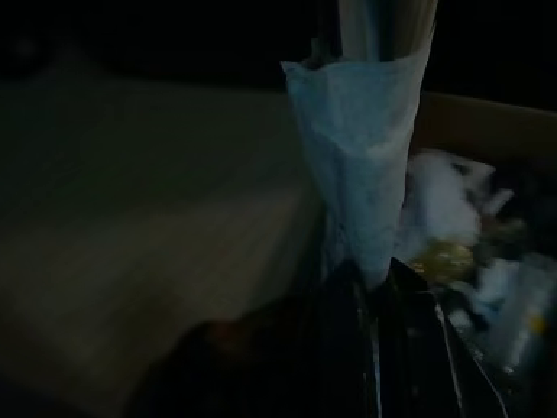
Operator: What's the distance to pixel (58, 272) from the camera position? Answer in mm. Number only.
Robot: 923
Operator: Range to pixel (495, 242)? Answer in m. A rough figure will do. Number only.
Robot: 0.73
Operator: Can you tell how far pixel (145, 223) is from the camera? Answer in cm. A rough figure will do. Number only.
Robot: 94
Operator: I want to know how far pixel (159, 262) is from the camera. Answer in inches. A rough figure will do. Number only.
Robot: 35
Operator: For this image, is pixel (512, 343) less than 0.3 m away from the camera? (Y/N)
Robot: N.
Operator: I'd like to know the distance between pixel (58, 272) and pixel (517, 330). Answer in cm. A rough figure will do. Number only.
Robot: 67
